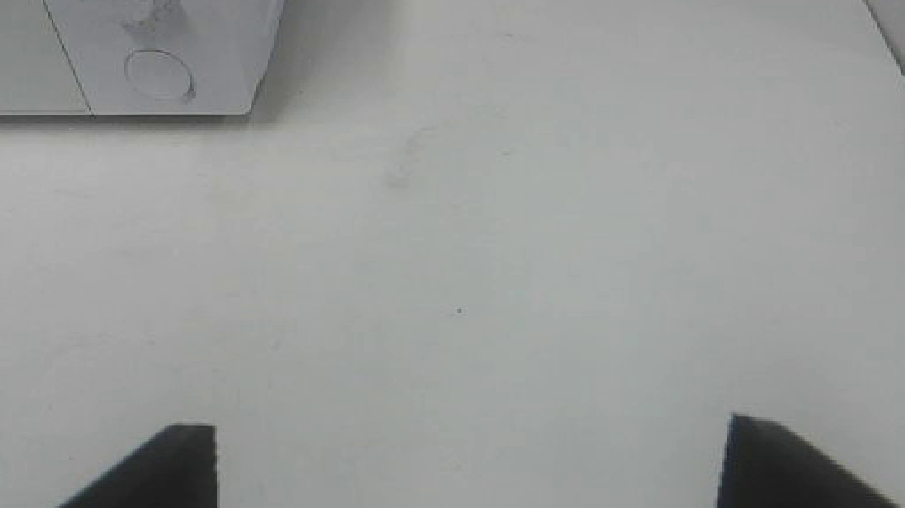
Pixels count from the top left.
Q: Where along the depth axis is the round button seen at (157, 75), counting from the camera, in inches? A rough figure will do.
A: Maybe 19 in.
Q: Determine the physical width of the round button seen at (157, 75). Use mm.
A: About 36 mm across.
